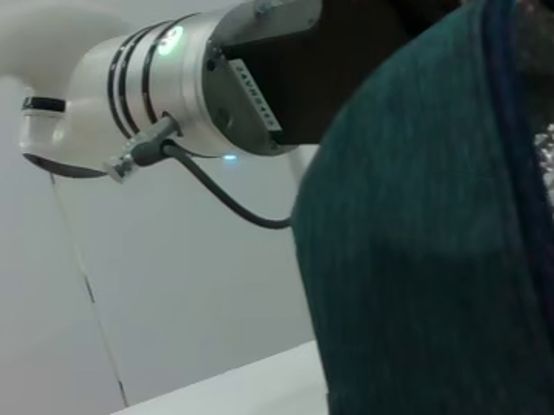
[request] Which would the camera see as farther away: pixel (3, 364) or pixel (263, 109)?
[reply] Pixel (3, 364)
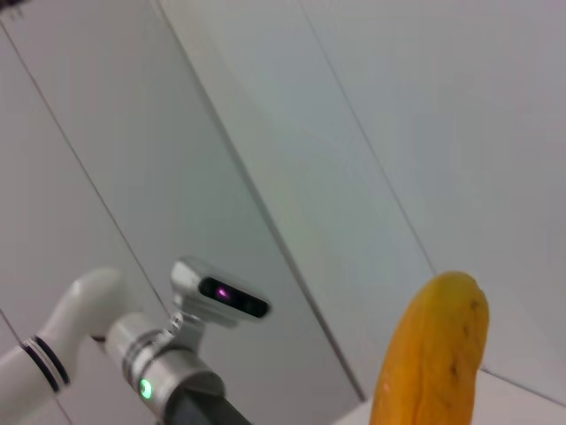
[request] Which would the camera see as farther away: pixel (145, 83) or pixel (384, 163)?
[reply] Pixel (145, 83)
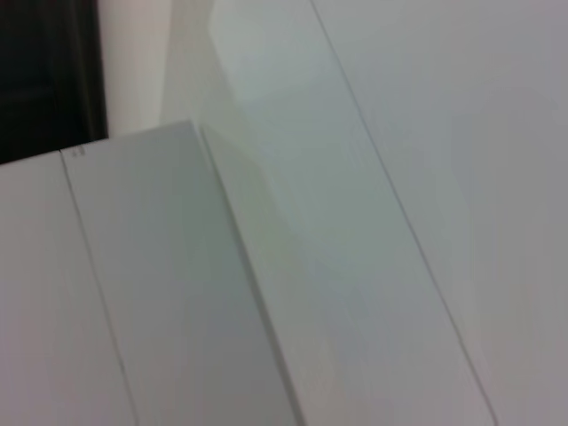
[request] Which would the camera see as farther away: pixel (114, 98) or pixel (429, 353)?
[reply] Pixel (114, 98)
